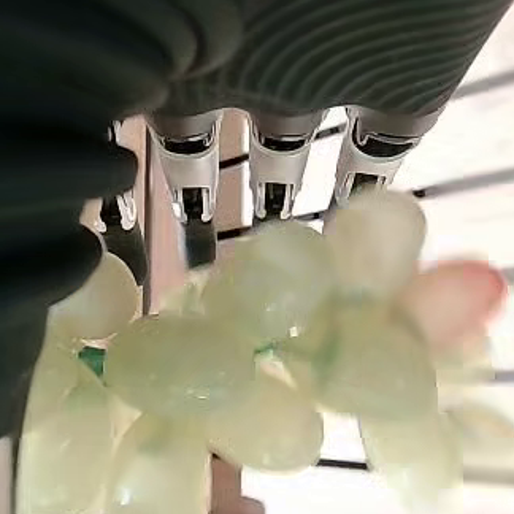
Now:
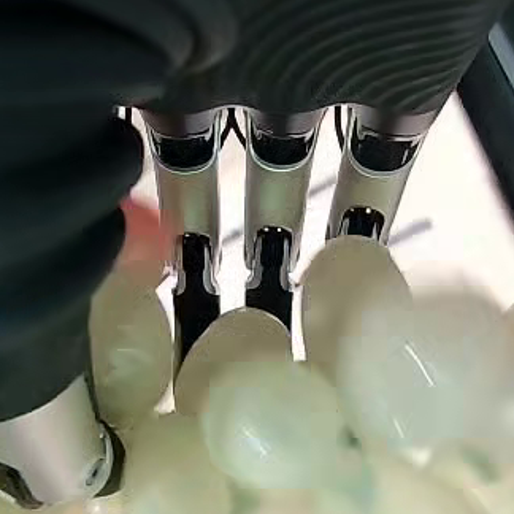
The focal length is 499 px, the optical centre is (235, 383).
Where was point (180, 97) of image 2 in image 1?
on the gripper
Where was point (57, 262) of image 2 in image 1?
on the gripper
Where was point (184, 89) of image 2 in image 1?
on the gripper
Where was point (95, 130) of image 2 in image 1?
on the gripper
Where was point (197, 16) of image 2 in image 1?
on the gripper
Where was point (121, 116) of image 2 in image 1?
on the gripper
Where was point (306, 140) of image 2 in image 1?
on the gripper
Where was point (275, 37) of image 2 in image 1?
on the gripper
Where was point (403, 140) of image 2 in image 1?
on the gripper
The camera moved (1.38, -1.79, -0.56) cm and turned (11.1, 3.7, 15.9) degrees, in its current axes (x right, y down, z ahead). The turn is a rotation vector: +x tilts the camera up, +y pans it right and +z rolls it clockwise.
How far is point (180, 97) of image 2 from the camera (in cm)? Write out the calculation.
In image 1: it moves with the camera, so can't triangulate
Estimated depth ~ 8.1 cm
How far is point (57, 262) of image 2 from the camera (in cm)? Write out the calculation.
In image 1: it moves with the camera, so can't triangulate
Estimated depth ~ 5.9 cm
